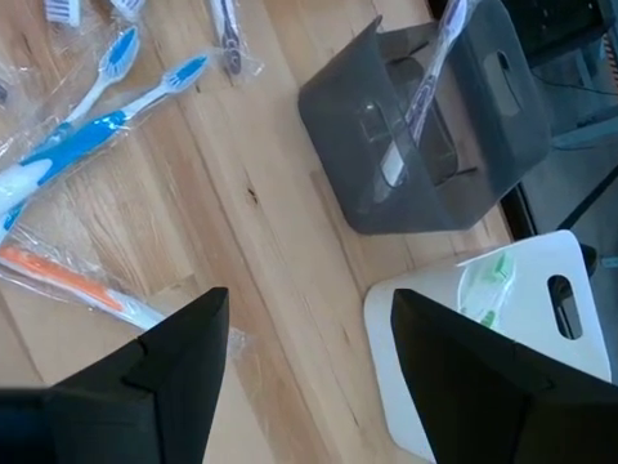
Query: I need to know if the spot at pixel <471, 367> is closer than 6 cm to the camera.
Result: No.
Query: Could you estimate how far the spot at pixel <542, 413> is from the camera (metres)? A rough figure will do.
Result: 0.06 m, roughly.
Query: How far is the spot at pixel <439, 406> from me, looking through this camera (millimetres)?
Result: 84 mm or so.
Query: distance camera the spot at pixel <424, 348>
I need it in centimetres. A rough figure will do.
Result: It's about 9 cm away.
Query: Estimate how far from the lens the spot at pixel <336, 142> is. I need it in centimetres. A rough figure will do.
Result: The camera is 28 cm from the spot at pixel <336, 142>.
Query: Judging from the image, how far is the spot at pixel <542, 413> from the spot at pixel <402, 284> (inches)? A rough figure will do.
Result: I get 9 in.
